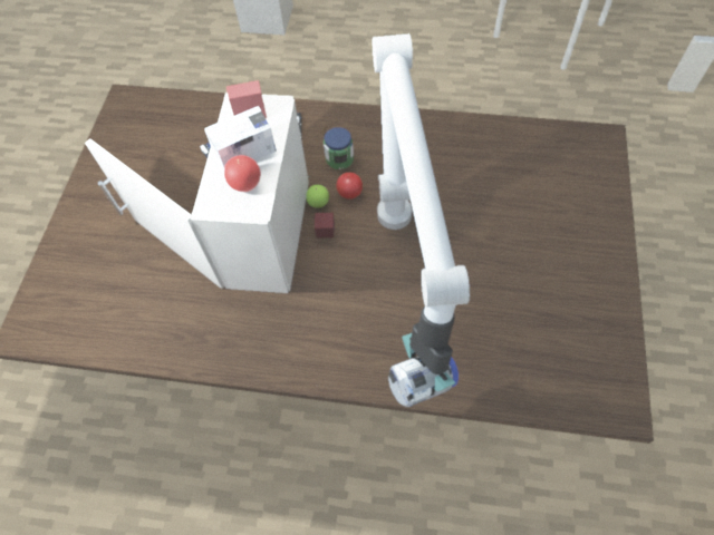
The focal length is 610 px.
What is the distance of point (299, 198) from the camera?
1.591m

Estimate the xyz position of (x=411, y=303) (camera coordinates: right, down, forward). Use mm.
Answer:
(136, 91, 1518)

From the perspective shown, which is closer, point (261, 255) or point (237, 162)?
point (237, 162)

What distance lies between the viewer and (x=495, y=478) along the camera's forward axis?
2.038m

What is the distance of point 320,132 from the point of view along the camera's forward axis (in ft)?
5.890

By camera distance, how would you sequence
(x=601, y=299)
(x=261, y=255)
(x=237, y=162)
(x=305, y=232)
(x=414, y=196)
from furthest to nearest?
(x=305, y=232) → (x=601, y=299) → (x=261, y=255) → (x=237, y=162) → (x=414, y=196)

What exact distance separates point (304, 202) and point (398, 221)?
269 millimetres

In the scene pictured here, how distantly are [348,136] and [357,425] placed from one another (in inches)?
40.78

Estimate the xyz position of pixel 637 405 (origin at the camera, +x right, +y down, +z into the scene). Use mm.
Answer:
(636, 313, 1375)

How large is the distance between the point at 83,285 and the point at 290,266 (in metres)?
0.549

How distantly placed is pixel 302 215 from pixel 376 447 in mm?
912

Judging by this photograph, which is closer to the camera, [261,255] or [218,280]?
[261,255]

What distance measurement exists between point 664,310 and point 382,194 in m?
1.414

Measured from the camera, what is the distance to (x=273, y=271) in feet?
4.747

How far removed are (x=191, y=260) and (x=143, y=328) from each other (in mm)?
206

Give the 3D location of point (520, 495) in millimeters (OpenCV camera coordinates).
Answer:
(542, 757, 2010)

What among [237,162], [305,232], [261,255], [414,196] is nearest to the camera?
[414,196]

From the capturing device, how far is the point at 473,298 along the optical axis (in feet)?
4.985

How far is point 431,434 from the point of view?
83.37 inches

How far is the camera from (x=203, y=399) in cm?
220.8

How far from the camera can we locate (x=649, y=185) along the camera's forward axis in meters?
2.591

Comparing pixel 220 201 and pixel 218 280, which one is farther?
pixel 218 280

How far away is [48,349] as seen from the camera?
1495 mm
